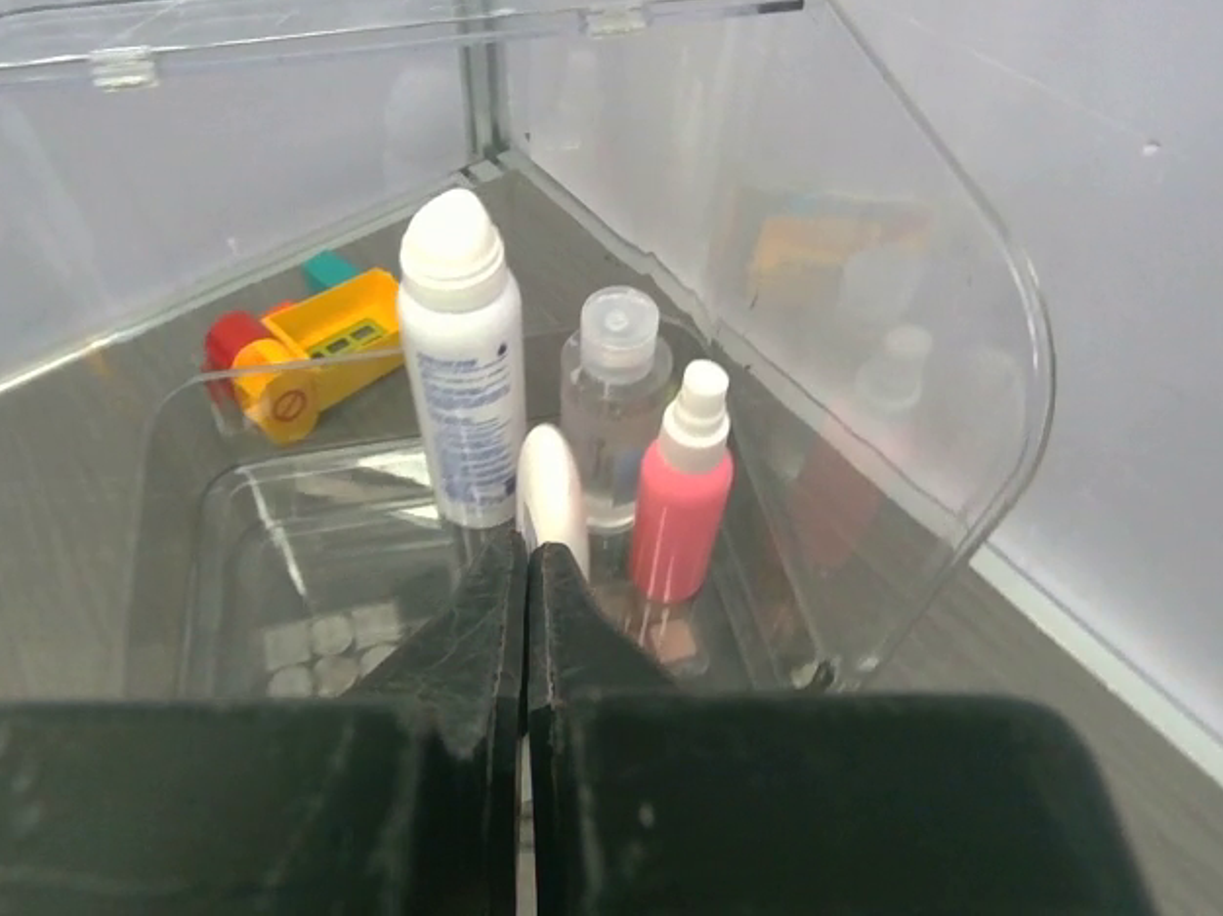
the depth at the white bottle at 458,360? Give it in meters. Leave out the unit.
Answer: 0.287
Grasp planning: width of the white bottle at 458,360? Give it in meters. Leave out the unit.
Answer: 0.040
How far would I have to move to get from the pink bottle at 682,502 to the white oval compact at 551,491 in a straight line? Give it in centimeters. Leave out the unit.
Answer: 4.9
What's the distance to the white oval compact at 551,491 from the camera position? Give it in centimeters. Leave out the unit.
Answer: 27.8
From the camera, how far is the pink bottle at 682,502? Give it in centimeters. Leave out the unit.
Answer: 29.5
